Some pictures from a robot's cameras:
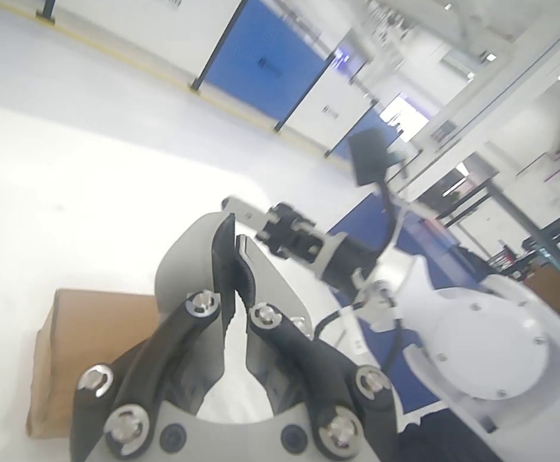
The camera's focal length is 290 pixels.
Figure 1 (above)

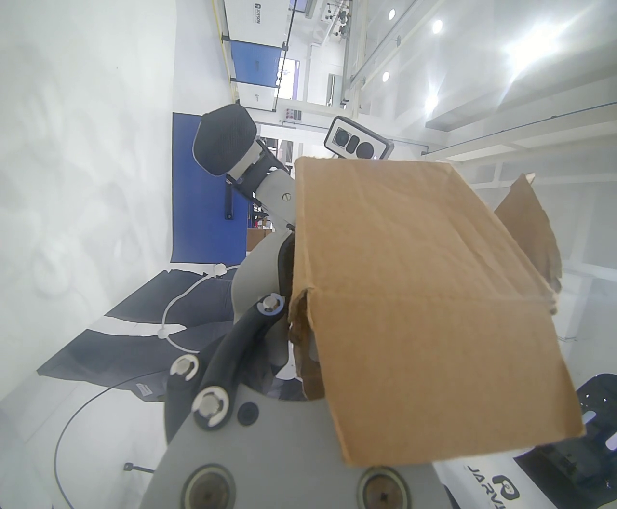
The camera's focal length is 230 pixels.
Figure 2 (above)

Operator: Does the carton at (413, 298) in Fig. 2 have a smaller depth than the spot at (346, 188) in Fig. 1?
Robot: Yes.
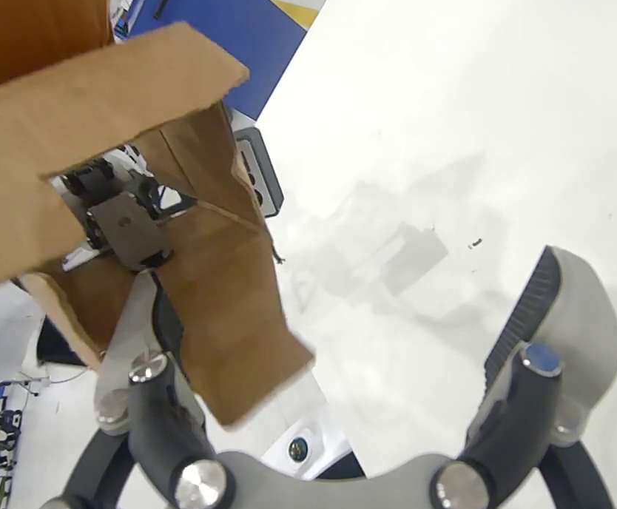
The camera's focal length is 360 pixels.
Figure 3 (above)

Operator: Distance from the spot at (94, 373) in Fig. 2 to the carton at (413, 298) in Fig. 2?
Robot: 0.94 m.
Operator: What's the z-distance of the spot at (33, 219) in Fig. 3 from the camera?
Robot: 0.08 m.
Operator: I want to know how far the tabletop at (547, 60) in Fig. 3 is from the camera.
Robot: 0.28 m.
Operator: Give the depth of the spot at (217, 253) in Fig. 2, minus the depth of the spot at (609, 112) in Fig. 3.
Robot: 0.43 m.
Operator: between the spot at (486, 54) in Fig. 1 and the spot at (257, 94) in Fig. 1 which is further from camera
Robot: The spot at (486, 54) in Fig. 1.
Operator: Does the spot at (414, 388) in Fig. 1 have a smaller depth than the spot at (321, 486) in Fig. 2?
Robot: No.
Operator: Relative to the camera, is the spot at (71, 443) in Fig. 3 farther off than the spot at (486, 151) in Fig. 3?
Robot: Yes.
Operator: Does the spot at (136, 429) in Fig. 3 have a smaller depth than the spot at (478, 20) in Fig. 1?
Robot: Yes.
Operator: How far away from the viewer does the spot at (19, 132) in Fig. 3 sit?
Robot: 0.09 m.
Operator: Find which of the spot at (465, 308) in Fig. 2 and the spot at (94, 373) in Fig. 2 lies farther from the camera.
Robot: The spot at (94, 373) in Fig. 2.
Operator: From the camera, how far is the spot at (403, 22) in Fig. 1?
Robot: 5.83 m.
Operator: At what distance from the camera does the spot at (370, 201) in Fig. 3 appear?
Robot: 0.38 m.
